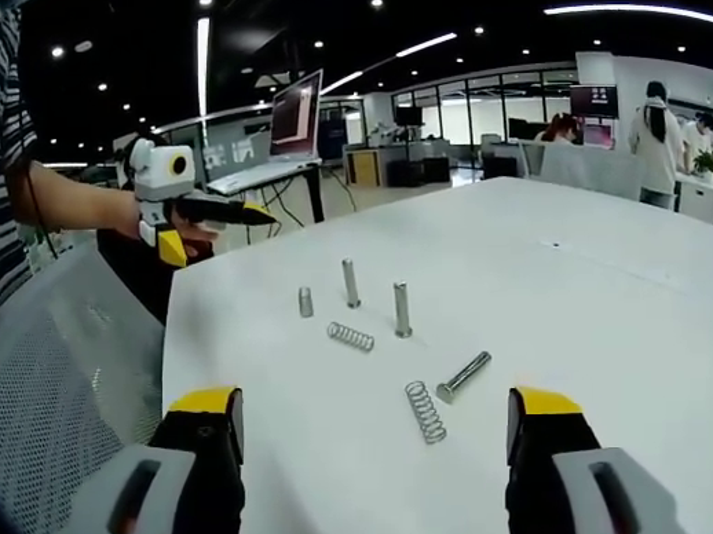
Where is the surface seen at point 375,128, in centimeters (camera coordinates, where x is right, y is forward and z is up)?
(36.3, 544.5, 280.7)

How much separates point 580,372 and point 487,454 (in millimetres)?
118

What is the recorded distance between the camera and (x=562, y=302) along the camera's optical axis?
0.282 meters

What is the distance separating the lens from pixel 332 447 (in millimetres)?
177

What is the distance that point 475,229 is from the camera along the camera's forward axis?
54.9 centimetres

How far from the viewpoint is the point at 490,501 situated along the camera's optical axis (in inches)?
4.59

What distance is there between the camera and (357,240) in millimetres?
574

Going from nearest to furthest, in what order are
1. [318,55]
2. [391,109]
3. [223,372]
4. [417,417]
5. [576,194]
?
[417,417], [223,372], [576,194], [318,55], [391,109]

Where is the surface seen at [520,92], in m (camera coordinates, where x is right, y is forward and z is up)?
(3.031, 4.076, 3.253)

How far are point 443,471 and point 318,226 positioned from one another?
2.071ft

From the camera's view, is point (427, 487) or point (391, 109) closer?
point (427, 487)

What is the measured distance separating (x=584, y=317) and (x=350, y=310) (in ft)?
0.904

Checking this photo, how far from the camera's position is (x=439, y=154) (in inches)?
201.81

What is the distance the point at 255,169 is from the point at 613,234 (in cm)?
95.9

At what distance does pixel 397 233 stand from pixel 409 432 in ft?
1.461

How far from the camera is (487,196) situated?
818mm

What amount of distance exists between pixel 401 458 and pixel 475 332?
0.503 ft

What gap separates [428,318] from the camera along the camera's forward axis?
12.03 inches

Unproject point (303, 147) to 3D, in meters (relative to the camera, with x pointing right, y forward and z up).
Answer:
(-0.141, 0.718, 0.314)

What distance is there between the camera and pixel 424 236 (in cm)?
54.8

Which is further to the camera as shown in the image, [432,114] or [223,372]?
[432,114]

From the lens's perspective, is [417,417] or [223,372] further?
[223,372]

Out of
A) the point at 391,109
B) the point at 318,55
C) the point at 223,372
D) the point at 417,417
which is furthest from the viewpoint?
the point at 391,109
